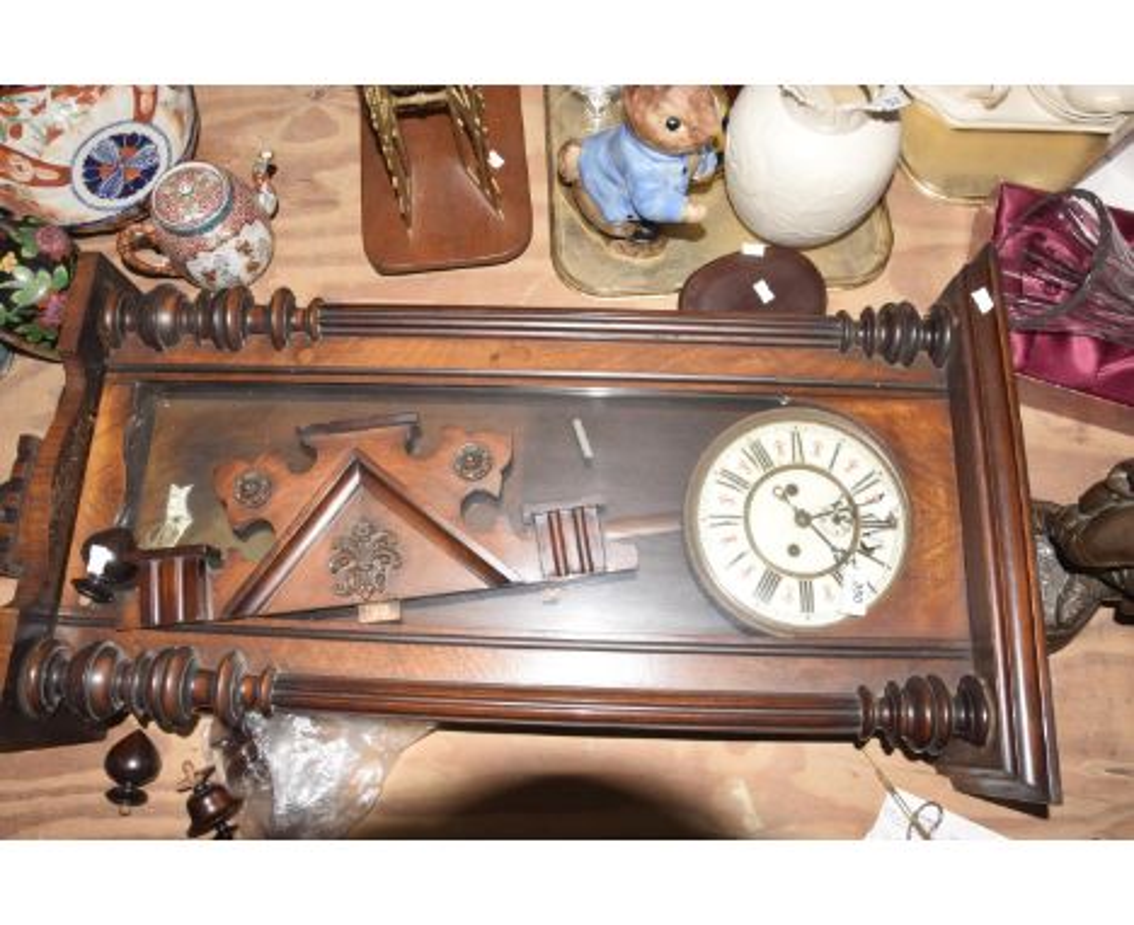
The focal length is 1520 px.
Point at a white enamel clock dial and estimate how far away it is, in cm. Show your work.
Location: (795, 519)
Edges: (730, 427), (863, 616)
Apparent span = sqrt((863 - 730)^2 + (616 - 427)^2) = 231 px
Physical span: about 17.9 cm
Depth = focal length * physical span / apparent span = 1520 * 17.9 / 231 = 117.8 cm
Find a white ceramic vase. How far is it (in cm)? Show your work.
Location: (808, 161)
Edges: (725, 180), (900, 139)
Apparent span = sqrt((900 - 725)^2 + (180 - 139)^2) = 180 px
Physical span: about 15.3 cm
Depth = focal length * physical span / apparent span = 1520 * 15.3 / 180 = 129.2 cm
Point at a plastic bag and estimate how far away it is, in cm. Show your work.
Location: (311, 771)
Edges: (228, 788), (432, 727)
Apparent span = sqrt((432 - 228)^2 + (788 - 727)^2) = 213 px
Physical span: about 17.9 cm
Depth = focal length * physical span / apparent span = 1520 * 17.9 / 213 = 127.7 cm
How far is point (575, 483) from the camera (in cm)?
120.7
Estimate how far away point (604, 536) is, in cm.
118.9
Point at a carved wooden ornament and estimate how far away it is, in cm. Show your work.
Location: (393, 521)
Edges: (228, 521), (631, 546)
Apparent span = sqrt((631 - 228)^2 + (546 - 521)^2) = 404 px
Physical span: about 31.3 cm
Depth = focal length * physical span / apparent span = 1520 * 31.3 / 404 = 117.8 cm
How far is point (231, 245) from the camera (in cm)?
131.9
